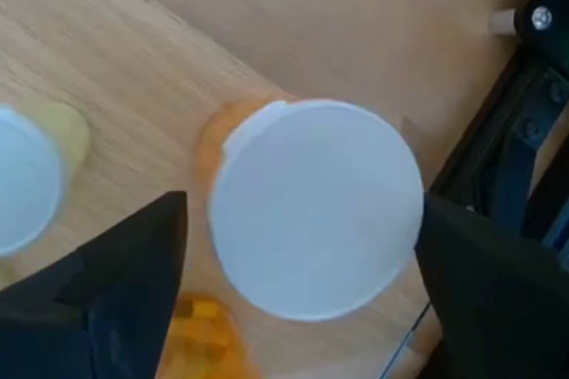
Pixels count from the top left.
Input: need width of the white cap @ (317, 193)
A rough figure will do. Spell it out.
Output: Four centimetres
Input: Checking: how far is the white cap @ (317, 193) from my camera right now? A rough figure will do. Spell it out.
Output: Nine centimetres
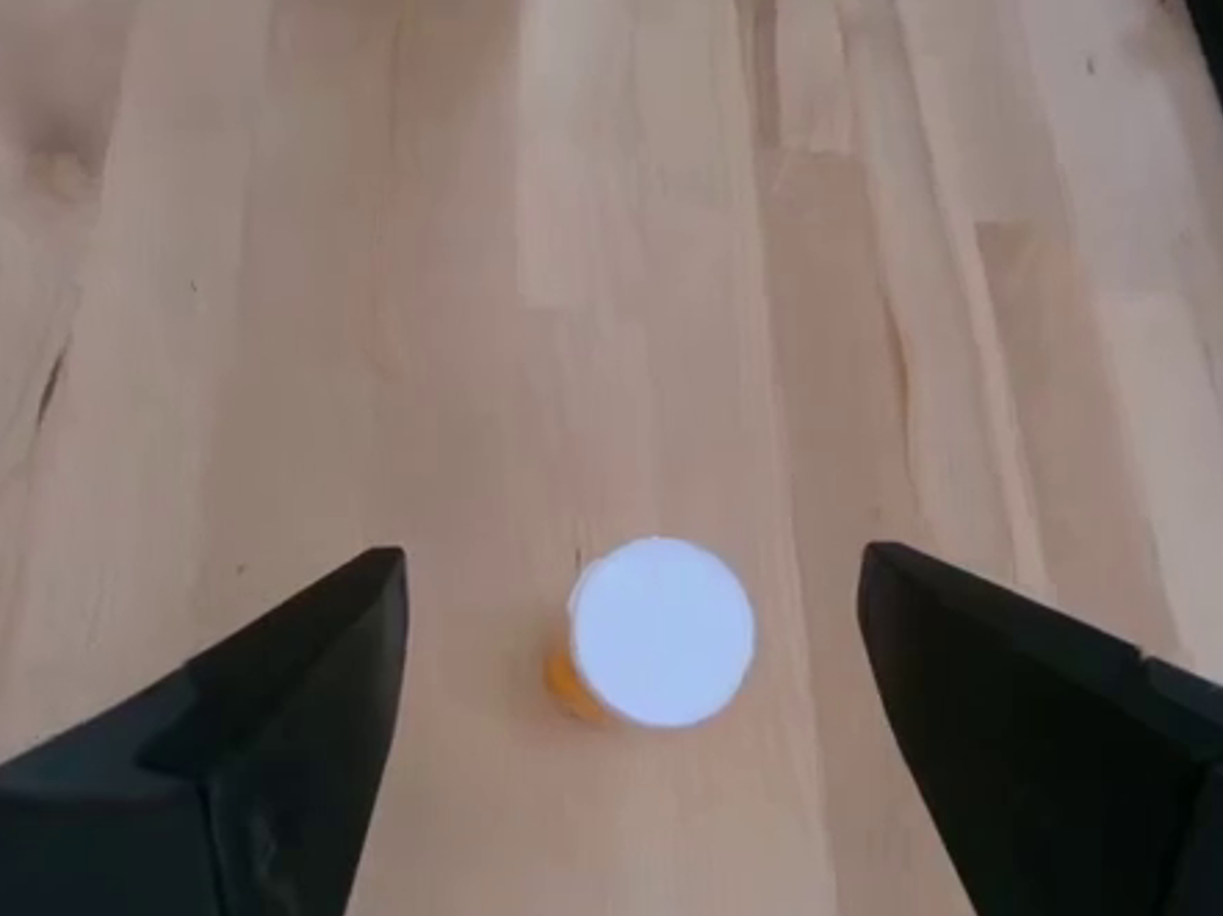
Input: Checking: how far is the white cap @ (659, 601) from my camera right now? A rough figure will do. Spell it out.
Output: Twenty-two centimetres
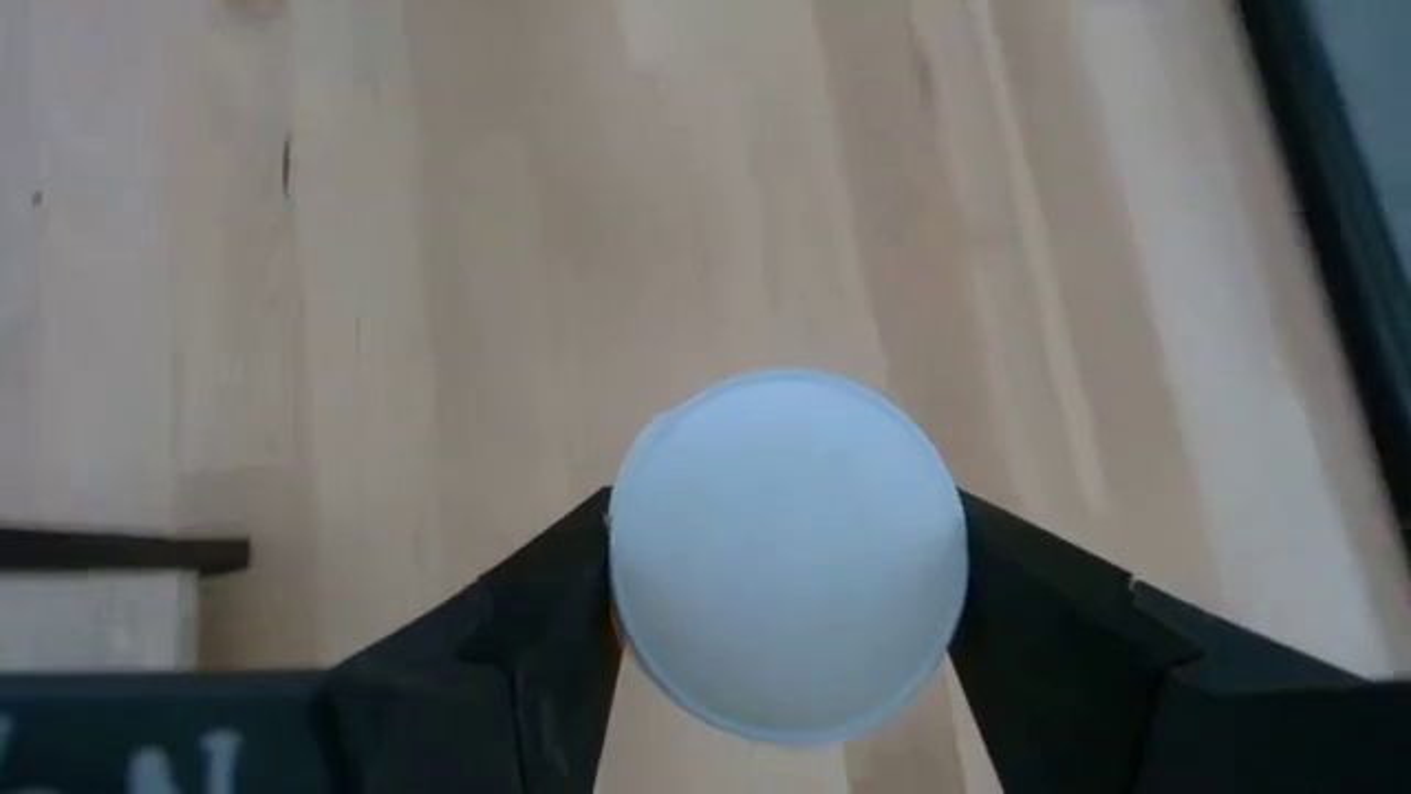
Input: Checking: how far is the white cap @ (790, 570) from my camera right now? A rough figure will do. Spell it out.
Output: Nine centimetres
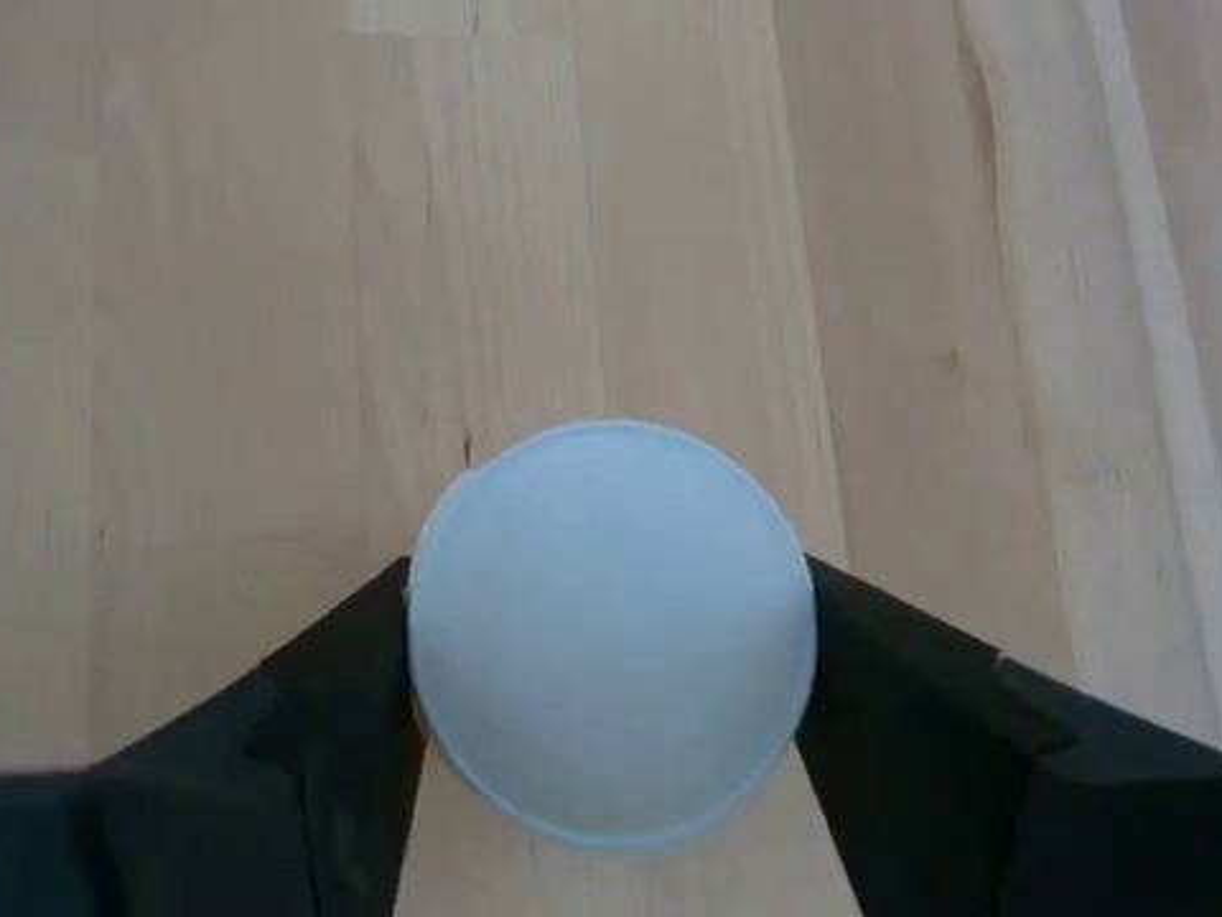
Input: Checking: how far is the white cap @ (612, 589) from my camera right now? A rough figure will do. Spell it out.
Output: Nine centimetres
